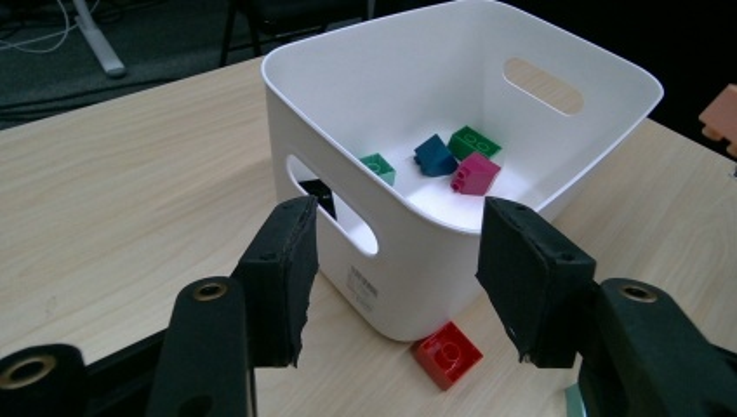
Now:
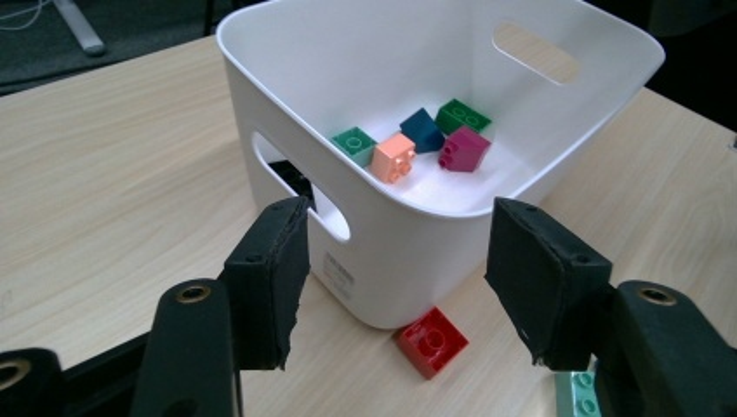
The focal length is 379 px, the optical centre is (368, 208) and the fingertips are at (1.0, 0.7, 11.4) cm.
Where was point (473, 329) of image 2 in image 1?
[487, 343]
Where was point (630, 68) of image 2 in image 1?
[632, 102]
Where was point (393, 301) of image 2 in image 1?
[412, 314]
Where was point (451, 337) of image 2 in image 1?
[466, 351]
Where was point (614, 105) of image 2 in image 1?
[618, 135]
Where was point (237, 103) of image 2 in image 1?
[274, 128]
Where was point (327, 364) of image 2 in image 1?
[348, 373]
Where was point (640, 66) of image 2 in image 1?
[641, 100]
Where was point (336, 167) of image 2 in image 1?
[364, 183]
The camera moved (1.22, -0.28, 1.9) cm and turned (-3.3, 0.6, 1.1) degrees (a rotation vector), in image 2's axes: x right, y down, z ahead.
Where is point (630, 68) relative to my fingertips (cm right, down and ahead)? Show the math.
In image 1: (632, 102)
Lens distortion: small
With the camera's turn undone = (632, 102) rotated by (3.3, -0.6, -1.1) degrees = (629, 74)
Disparity in y = 74 - 68 = 6 px, too small to triangulate
Depth by eye ~ 27.3 cm
Right of the camera ~ 19.1 cm
Down from the camera ~ -10.2 cm
Offset = (right, down, depth) - fingertips = (19.1, -10.2, 27.3) - (1.0, 0.7, 11.4) = (18.1, -10.9, 15.9) cm
Between the fingers? no
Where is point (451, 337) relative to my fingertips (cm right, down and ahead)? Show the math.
In image 1: (466, 351)
Lens distortion: small
With the camera's turn undone = (466, 351) rotated by (3.3, -0.6, -1.1) degrees = (462, 324)
Disparity in y = 324 - 337 = -13 px
Pixels from centre = 324 - 208 = 116 px
Depth = (focal length * move down - pixels from centre * move ahead) / disparity = (379 * (-0.28) - 116 * 1.9) / (-13) = (-106.12 - 220.4) / (-13) = -326.52 / (-13) = 25.1 cm
Right of the camera = (x - centre x) * depth / focal length = (451 - 368) * 25.1 / 379 = 5.5 cm
Down from the camera = (y - centre y) * depth / focal length = (337 - 208) * 25.1 / 379 = 8.5 cm
Offset = (right, down, depth) - fingertips = (5.5, 8.5, 25.1) - (1.0, 0.7, 11.4) = (4.5, 7.8, 13.7) cm
Between the fingers? no
